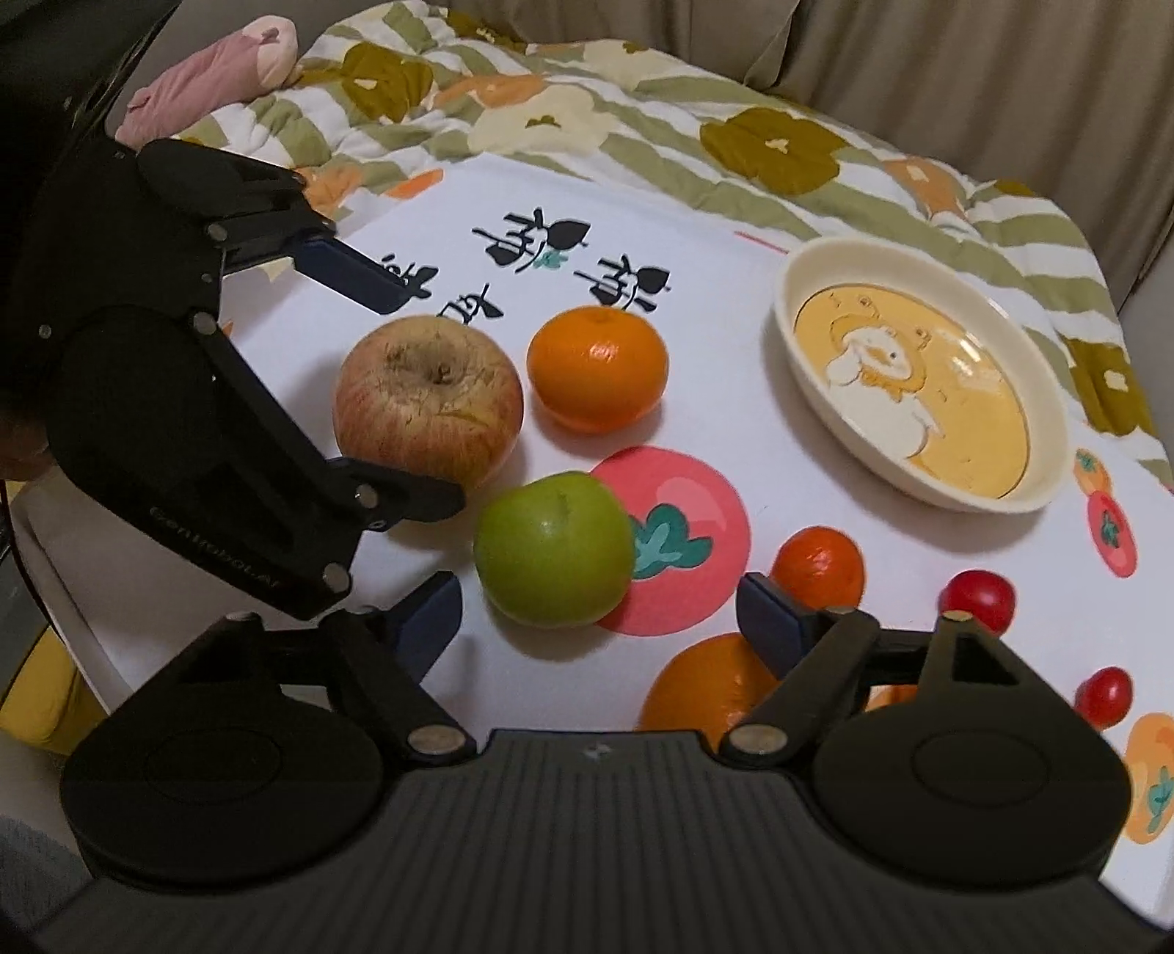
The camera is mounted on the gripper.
To grasp the orange at pixel (599, 368), the gripper must open about 5.7 cm.
The green apple at pixel (555, 547) and the orange at pixel (599, 368) differ in depth, and the closer of them is the green apple.
The direct distance between the green apple at pixel (555, 547) and the reddish apple at pixel (428, 401) works out to 6.1 cm.
